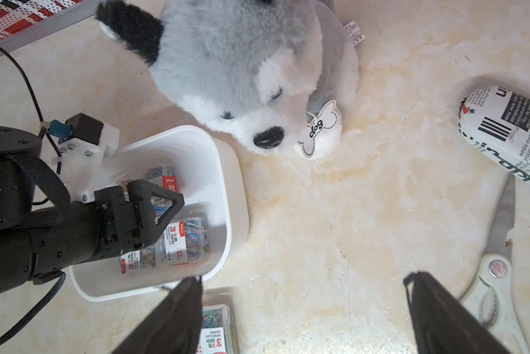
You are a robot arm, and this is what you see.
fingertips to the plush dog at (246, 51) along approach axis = 0.091 meters
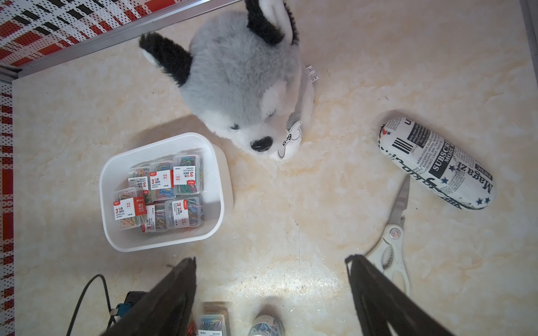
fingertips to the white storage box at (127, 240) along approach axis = 0.192 meters
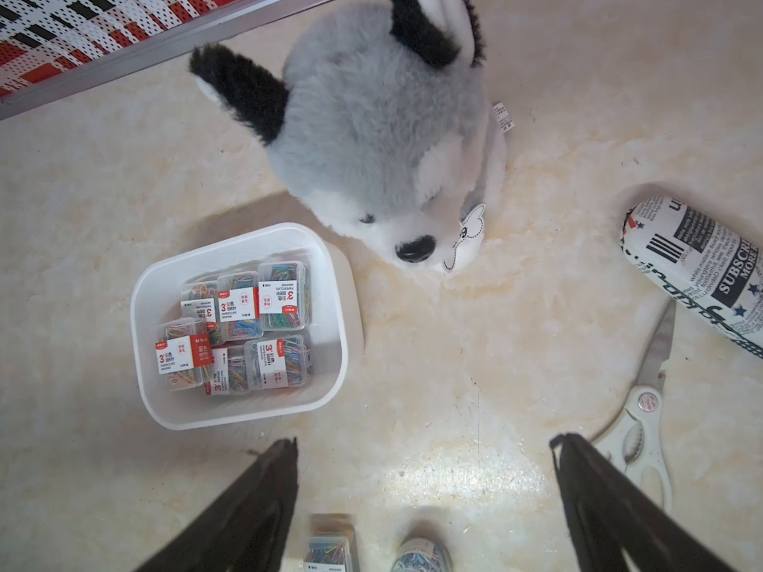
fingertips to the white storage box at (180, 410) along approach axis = 0.188 meters
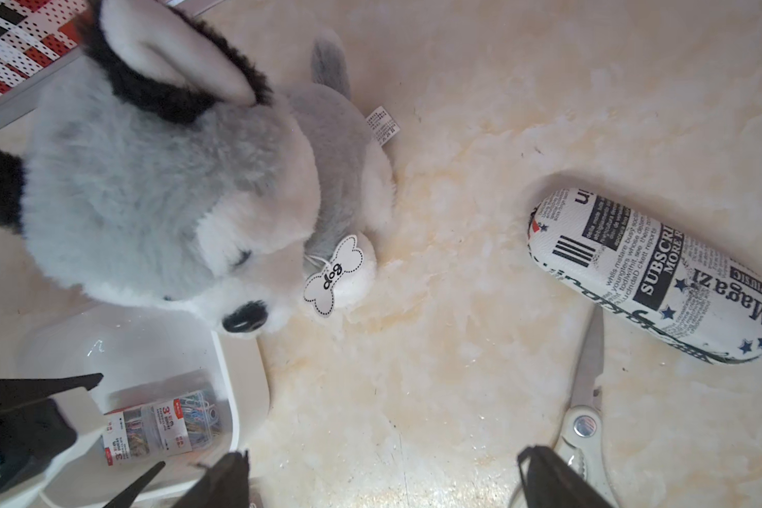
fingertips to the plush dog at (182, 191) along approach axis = 0.051 meters
